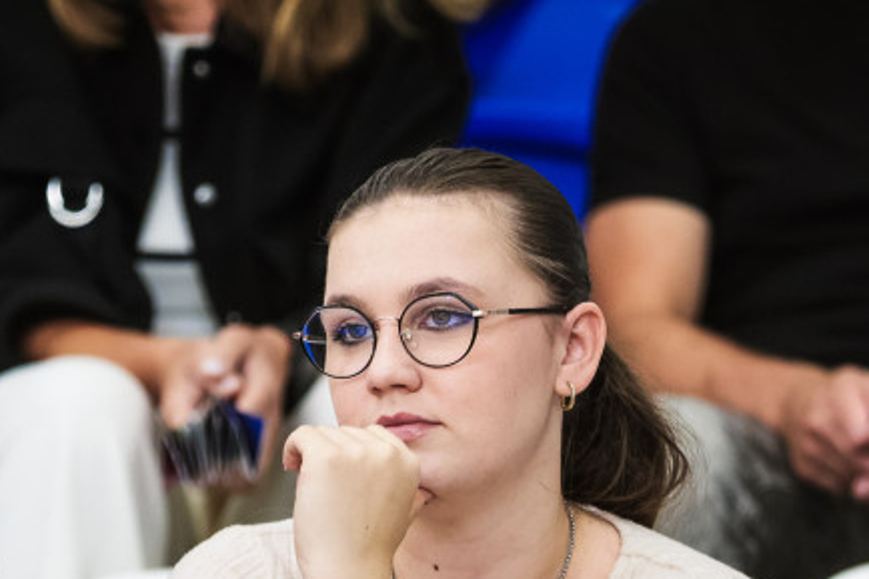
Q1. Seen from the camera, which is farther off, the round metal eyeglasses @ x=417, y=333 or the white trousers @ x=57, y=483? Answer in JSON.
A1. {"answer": "white trousers"}

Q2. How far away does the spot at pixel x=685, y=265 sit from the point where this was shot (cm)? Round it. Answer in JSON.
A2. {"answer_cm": 280}

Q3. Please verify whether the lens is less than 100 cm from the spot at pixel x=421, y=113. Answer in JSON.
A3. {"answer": false}

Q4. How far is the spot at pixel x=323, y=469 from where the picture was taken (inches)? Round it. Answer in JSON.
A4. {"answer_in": 72}

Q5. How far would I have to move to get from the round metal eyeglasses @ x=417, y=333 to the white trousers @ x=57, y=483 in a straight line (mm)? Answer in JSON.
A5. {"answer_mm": 680}

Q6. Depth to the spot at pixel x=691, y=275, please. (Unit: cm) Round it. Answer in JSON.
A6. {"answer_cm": 280}

